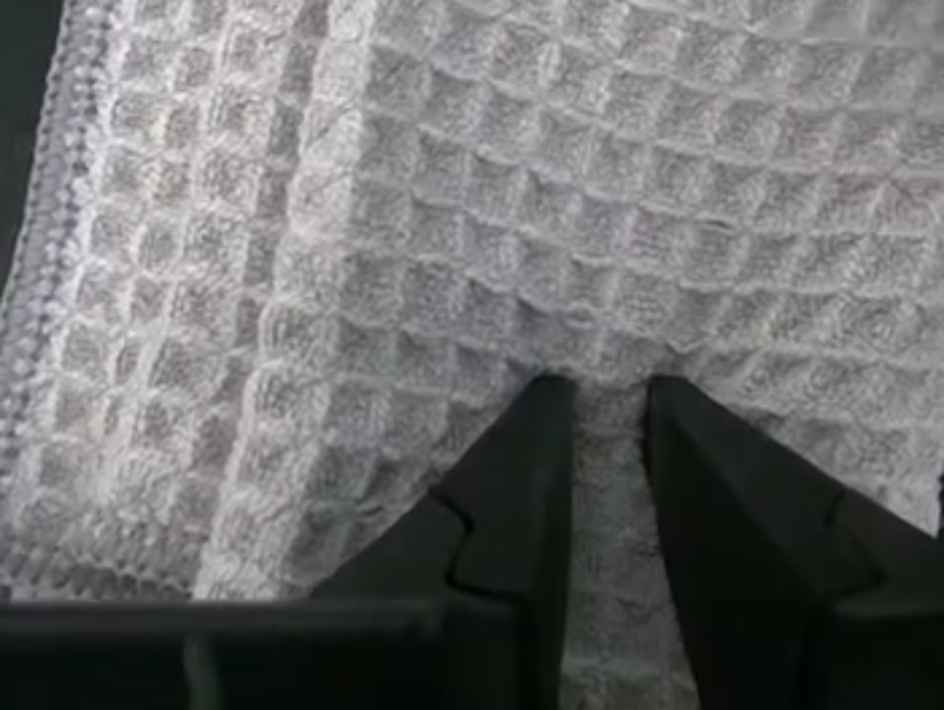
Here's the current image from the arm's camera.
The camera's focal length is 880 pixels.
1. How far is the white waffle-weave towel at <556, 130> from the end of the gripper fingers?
I'd put it at 3.7 cm.
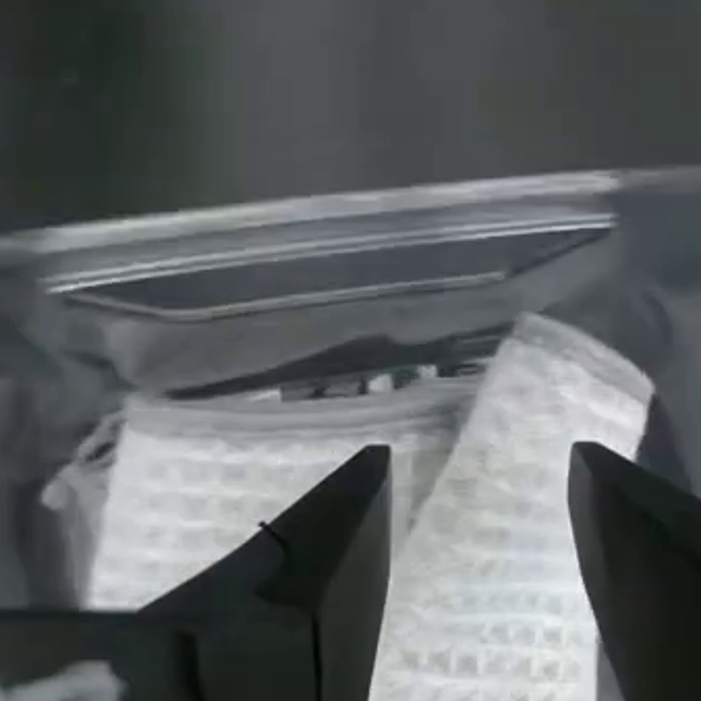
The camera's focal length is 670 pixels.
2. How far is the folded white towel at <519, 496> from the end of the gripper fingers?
I'd put it at 3.1 cm.
